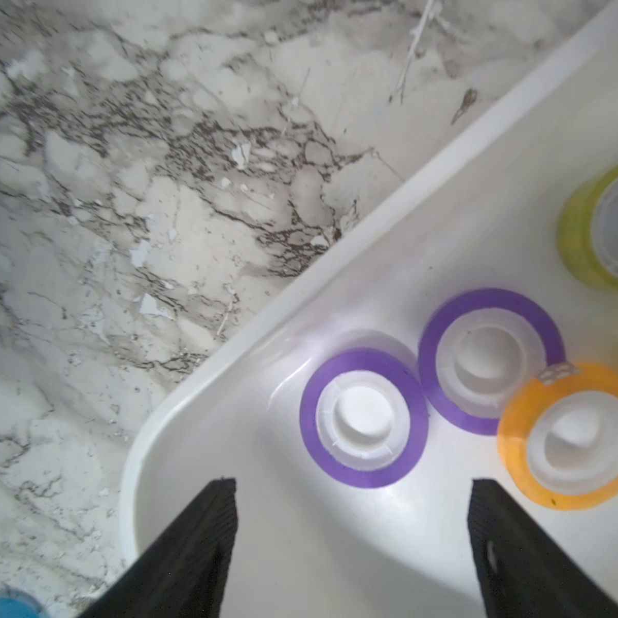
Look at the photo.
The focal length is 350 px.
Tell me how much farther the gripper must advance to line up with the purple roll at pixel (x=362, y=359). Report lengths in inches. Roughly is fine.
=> About 2 inches along the axis.
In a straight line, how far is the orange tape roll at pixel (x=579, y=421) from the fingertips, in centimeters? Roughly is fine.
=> It measures 10 centimeters.
